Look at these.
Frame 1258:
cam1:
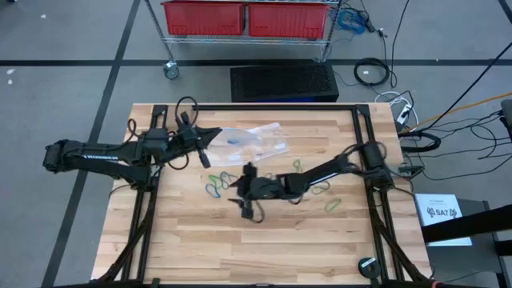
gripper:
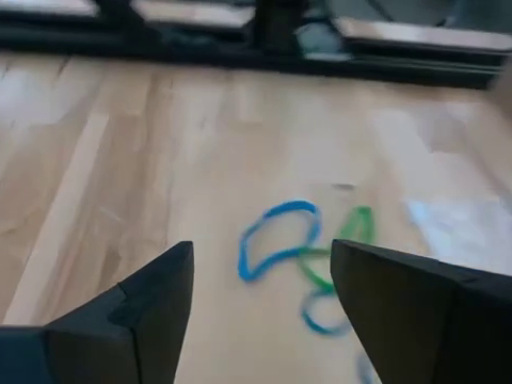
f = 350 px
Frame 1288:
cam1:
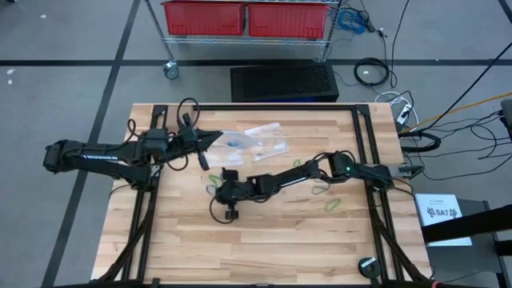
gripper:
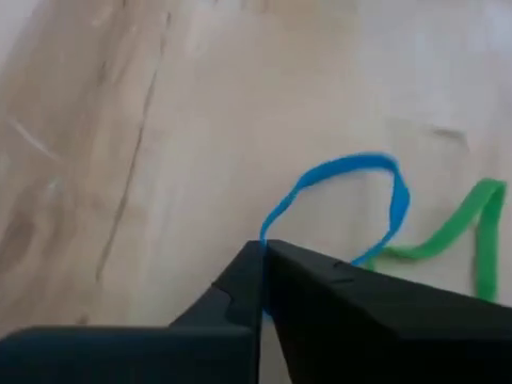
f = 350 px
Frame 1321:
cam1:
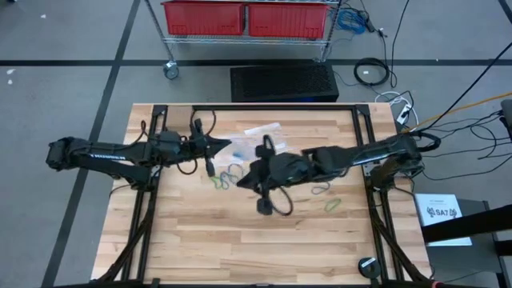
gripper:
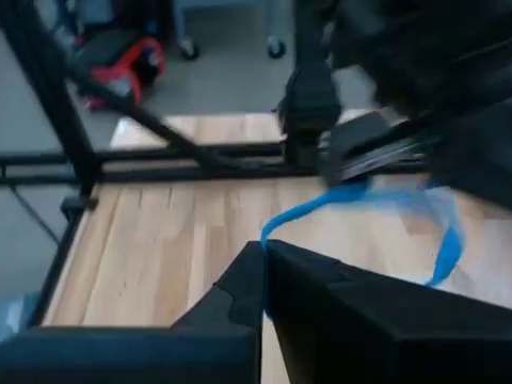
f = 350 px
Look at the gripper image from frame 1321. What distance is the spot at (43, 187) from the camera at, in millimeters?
It's 574 millimetres away.
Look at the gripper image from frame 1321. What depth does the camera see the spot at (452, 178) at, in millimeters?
I'd estimate 209 millimetres.
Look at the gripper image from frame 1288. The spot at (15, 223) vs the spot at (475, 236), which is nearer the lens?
That's the spot at (15, 223).
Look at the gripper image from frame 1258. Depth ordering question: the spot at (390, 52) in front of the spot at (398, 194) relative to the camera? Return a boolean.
False
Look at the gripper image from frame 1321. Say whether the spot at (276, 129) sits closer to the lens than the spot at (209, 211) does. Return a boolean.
False
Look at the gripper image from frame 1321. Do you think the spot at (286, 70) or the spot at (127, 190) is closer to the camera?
I'd say the spot at (127, 190).
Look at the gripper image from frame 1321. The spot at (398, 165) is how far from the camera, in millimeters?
Its depth is about 597 millimetres.
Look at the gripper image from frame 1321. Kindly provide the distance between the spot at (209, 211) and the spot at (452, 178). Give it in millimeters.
roughly 386 millimetres
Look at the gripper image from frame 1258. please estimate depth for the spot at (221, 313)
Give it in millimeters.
192 millimetres or so.
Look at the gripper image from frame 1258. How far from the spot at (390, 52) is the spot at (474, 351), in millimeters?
Straight line: 456 millimetres.
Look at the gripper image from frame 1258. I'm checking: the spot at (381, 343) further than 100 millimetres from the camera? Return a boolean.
False
